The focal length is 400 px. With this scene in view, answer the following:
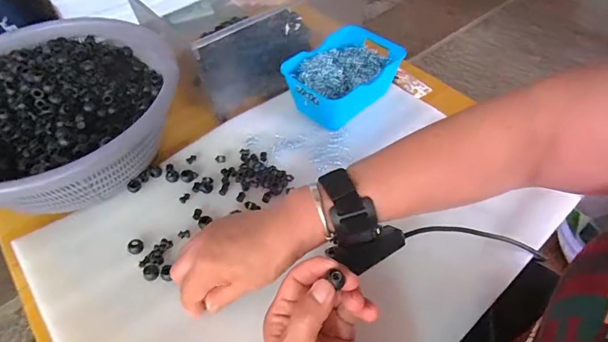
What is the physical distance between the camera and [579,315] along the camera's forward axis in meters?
0.203

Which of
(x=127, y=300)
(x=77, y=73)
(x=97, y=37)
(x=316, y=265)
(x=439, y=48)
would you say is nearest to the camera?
(x=316, y=265)

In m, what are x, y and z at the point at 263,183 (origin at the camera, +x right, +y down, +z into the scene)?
(-0.048, 0.015, 0.476)

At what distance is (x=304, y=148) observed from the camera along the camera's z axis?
51.0 cm

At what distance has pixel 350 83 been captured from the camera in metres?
0.527

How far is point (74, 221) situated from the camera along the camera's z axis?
43.9 centimetres

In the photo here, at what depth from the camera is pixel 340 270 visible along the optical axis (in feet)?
0.972

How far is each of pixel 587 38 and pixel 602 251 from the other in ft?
6.829

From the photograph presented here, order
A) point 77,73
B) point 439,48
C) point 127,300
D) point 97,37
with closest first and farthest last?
point 127,300, point 77,73, point 97,37, point 439,48

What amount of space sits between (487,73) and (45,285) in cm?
145.3

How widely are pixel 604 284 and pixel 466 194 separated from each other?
120 mm

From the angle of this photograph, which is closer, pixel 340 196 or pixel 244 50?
pixel 340 196

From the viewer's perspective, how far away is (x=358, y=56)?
0.558 m

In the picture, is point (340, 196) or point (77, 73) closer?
point (340, 196)

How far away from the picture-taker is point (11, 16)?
1509 mm

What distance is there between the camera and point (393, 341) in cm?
36.3

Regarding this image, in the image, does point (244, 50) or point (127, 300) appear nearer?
point (127, 300)

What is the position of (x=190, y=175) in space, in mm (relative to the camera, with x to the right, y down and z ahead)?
(-137, 5, 483)

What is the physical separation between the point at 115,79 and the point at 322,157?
0.270m

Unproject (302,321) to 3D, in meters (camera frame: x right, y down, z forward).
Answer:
(-0.001, 0.106, 0.280)

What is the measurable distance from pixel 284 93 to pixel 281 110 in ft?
0.097

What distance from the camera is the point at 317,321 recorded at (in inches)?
10.99

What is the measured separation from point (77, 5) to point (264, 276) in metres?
1.393
